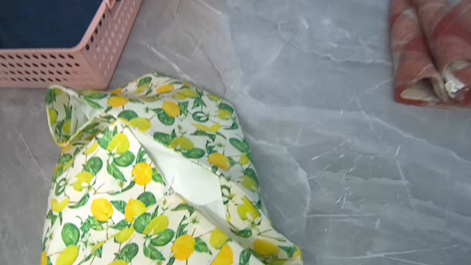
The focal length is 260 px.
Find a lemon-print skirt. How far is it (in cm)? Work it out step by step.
Location: (162, 241)
Edges: (43, 230), (286, 239)
Span in the image = √((286 - 43)² + (239 - 230)²) = 243 px
Physical span ≈ 24.3 cm
Distance = focal length · physical span / span in the image = 260 · 24.3 / 243 = 26.0 cm
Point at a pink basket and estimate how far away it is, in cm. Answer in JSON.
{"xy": [81, 66], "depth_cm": 36.3}
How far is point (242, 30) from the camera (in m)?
0.411
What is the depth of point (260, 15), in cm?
41.9
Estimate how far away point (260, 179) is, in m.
0.302
